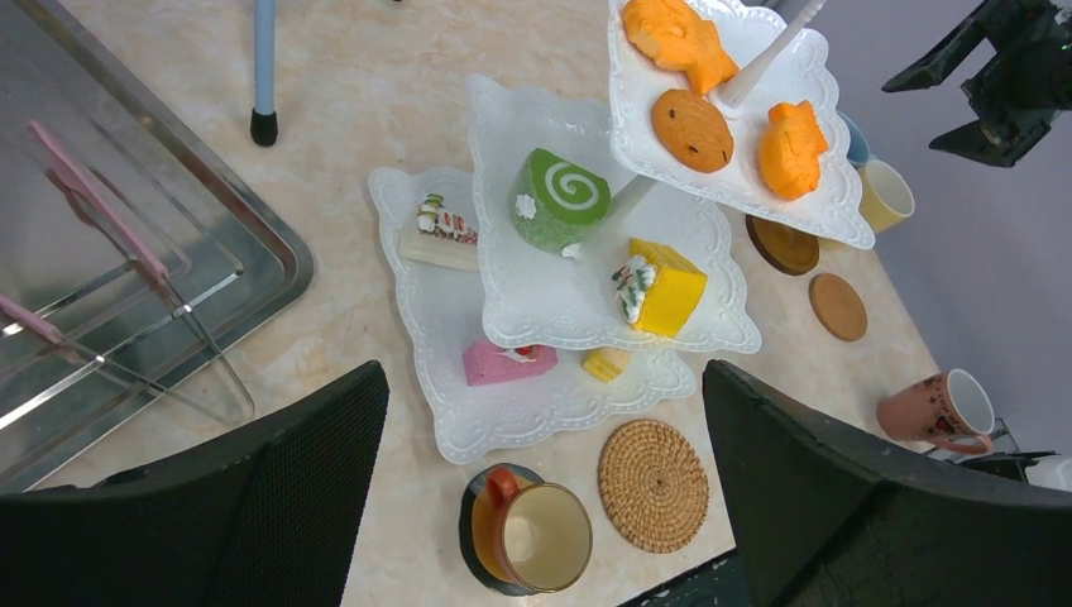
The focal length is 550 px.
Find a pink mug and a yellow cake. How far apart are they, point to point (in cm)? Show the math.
Pink mug: at (939, 411), depth ~ 55.2 cm
Yellow cake: at (660, 281), depth ~ 31.6 cm
Offset in the image plane ~ 35.9 cm
Depth offset = 55.2 - 31.6 = 23.6 cm
Distance = sqrt(offset in the image plane**2 + depth offset**2) = sqrt(35.9**2 + 23.6**2) = 43.0 cm
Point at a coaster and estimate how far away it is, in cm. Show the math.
Position in the image: (652, 477)
Edges: (625, 425), (681, 548)
Span in pixels = sqrt((681 - 625)**2 + (548 - 425)**2) = 135 px
Actual span ~ 10.6 cm
Depth = focal length * actual span / span in pixels = 550 * 10.6 / 135 = 43.2 cm
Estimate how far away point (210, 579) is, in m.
0.069
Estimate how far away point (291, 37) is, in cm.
49.1
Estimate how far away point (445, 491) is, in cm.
38.5
